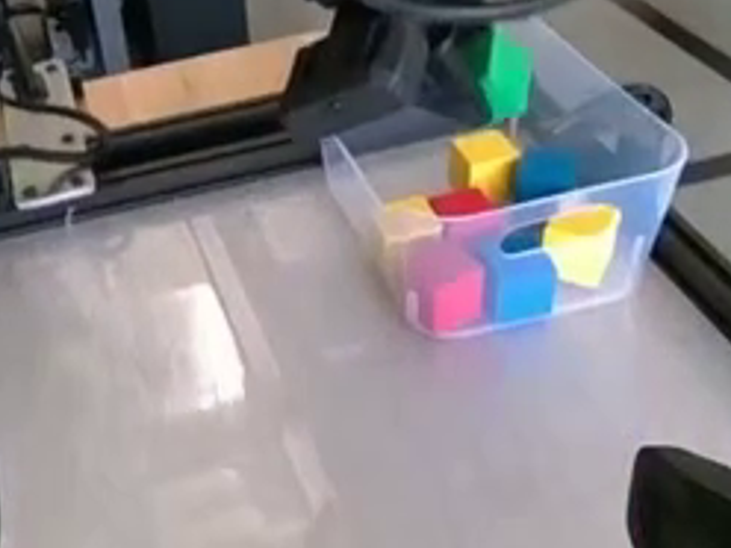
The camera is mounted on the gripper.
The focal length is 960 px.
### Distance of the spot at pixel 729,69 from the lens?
2441 millimetres.

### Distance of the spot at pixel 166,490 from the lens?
414 millimetres.

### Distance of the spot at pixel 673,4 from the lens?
2730 millimetres.

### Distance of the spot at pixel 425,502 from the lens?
408 millimetres.

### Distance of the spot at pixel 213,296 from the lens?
519 millimetres.

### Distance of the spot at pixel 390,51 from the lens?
358 millimetres.

